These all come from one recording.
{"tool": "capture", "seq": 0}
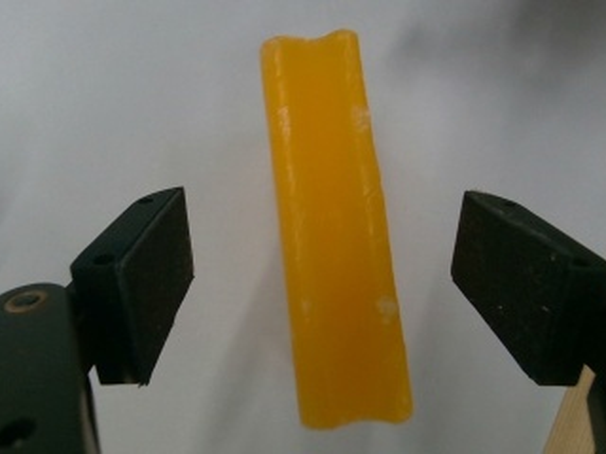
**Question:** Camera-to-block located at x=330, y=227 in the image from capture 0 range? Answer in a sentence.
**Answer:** Looking through the camera, the block located at x=330, y=227 in the image from capture 0 is about 109 mm away.

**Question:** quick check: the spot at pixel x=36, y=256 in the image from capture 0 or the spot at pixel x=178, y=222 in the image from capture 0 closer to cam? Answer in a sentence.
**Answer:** Comparing how far the spot at pixel x=36, y=256 in the image from capture 0 and the spot at pixel x=178, y=222 in the image from capture 0 are from the camera, the nearer is the spot at pixel x=178, y=222 in the image from capture 0.

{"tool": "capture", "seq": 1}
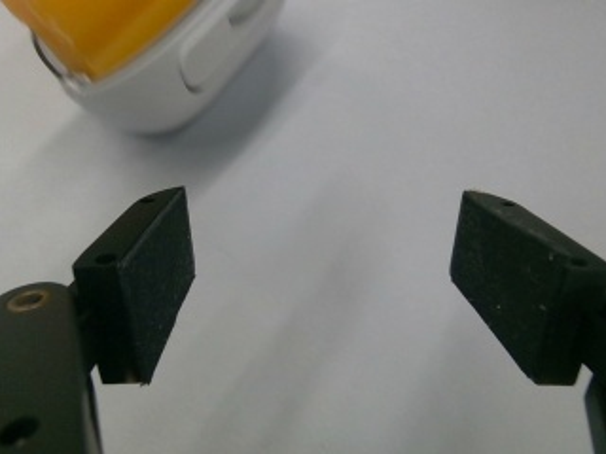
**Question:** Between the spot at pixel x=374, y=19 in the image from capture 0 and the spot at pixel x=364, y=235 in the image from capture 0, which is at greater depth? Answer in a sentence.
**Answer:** Depth comparison of the spot at pixel x=374, y=19 in the image from capture 0 and the spot at pixel x=364, y=235 in the image from capture 0: the farther is the spot at pixel x=374, y=19 in the image from capture 0.

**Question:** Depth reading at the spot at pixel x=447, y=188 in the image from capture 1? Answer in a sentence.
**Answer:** Looking through the camera, the spot at pixel x=447, y=188 in the image from capture 1 is about 201 mm away.

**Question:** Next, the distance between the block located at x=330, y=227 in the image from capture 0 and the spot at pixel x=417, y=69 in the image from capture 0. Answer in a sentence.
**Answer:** The segment joining the block located at x=330, y=227 in the image from capture 0 and the spot at pixel x=417, y=69 in the image from capture 0 has a length of 117 mm.

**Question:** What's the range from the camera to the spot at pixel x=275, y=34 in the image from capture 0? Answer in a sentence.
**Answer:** The camera is separated from the spot at pixel x=275, y=34 in the image from capture 0 by 188 mm.

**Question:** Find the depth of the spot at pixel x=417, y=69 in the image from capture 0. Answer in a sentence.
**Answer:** From the lens, the spot at pixel x=417, y=69 in the image from capture 0 is about 188 mm away.

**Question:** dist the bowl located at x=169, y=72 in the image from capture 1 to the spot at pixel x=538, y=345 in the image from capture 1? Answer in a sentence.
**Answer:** The distance of the bowl located at x=169, y=72 in the image from capture 1 from the spot at pixel x=538, y=345 in the image from capture 1 is about 151 mm.

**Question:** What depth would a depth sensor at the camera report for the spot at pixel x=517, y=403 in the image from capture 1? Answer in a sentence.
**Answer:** The distance between the lens and the spot at pixel x=517, y=403 in the image from capture 1 is 162 mm.

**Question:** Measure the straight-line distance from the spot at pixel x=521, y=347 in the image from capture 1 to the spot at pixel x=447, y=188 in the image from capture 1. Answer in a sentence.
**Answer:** The estimated distance from the spot at pixel x=447, y=188 in the image from capture 1 to the spot at pixel x=521, y=347 in the image from capture 1 is 127 mm.

